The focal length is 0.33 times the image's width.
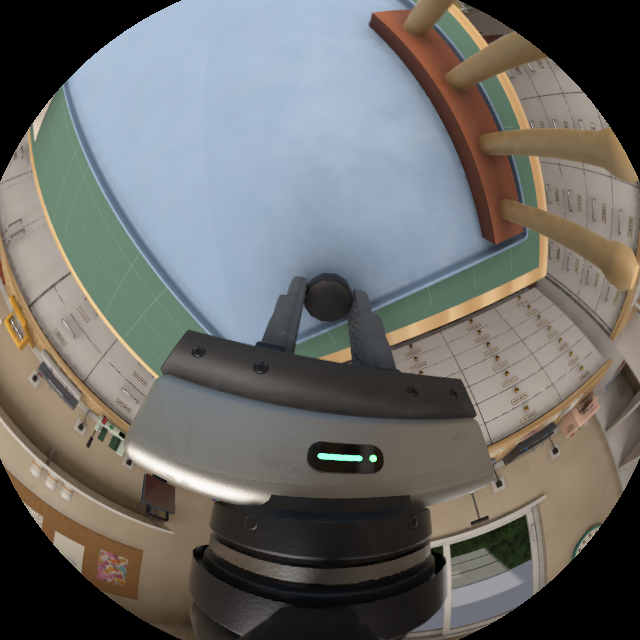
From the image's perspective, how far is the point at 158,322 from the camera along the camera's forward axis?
20.7 cm

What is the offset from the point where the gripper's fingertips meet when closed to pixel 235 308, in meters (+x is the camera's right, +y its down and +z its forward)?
(-0.084, 0.007, 0.033)

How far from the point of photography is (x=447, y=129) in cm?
8.4

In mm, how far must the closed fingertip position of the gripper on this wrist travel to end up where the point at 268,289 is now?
53

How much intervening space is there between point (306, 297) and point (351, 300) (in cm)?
3.0

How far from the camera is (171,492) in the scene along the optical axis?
774mm

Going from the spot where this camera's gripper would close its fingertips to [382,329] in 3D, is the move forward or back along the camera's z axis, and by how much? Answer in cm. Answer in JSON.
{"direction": "back", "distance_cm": 3.9}

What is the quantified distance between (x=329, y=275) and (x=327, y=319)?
0.031m

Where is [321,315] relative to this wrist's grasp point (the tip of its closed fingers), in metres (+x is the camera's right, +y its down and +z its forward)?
(-0.005, 0.015, -0.006)

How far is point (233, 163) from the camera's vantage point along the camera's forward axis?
0.363ft

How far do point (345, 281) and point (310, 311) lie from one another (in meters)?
0.031

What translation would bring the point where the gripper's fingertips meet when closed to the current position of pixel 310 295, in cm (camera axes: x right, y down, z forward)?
(-1.2, 0.2, -1.4)

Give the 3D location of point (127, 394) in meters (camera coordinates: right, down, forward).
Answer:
(-0.979, 0.379, 0.701)

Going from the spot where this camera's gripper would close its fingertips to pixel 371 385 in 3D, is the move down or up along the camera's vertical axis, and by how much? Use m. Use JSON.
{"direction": "down", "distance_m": 0.039}

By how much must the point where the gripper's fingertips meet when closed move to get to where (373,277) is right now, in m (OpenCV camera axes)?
(0.037, -0.016, 0.010)

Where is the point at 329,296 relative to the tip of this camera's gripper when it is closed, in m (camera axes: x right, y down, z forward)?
(0.000, 0.003, -0.015)

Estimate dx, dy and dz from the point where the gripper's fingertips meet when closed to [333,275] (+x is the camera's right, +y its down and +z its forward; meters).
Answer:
(0.003, -0.011, -0.015)

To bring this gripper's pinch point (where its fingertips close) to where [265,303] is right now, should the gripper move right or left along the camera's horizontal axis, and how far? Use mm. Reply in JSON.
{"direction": "left", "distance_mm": 54}

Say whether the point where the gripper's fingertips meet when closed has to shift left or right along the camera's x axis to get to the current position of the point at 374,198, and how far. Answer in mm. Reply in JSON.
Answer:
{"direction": "right", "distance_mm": 32}

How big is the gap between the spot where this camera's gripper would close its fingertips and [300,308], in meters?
0.044
